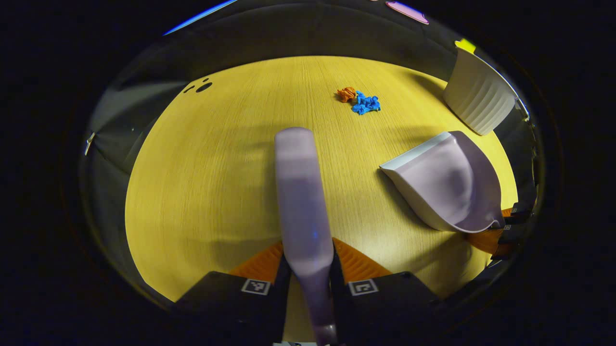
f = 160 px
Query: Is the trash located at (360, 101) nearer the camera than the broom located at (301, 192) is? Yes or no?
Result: no
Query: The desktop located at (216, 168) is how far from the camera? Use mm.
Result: 182 mm
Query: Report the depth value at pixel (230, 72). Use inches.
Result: 11.7 in
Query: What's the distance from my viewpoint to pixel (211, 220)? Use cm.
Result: 15.6 cm
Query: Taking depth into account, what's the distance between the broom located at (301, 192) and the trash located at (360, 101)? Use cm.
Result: 19.0 cm
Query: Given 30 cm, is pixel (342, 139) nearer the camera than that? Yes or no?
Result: yes
